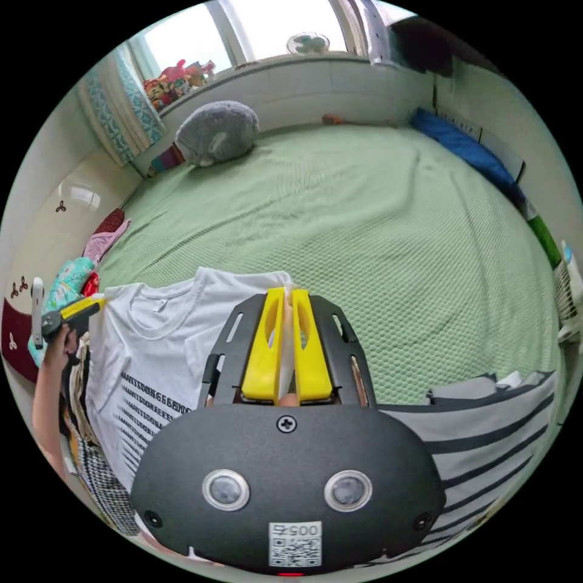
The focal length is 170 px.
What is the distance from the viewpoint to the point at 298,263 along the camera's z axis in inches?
10.42

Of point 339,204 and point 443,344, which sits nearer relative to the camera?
point 443,344

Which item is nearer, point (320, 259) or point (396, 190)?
point (320, 259)

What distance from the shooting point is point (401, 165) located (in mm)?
368

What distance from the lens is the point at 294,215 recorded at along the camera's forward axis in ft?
1.123

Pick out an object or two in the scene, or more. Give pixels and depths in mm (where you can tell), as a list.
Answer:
- shirt (152, 340): 255 mm
- grey striped garment (480, 425)

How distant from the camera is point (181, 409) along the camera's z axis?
0.660 feet

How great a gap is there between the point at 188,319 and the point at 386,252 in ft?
1.133

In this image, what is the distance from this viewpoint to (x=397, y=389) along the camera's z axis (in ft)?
0.520

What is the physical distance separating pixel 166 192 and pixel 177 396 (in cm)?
100.9

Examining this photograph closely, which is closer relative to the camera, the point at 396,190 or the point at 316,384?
the point at 316,384

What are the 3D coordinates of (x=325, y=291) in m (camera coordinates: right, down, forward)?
(0.045, -0.005, 0.236)

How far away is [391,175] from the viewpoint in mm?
350

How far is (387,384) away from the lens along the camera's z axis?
0.540 ft

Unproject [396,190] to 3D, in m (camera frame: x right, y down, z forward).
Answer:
(0.246, -0.246, 0.316)

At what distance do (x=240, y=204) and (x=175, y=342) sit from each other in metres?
0.375

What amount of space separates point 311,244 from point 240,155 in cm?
76.3

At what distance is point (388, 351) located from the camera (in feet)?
0.594
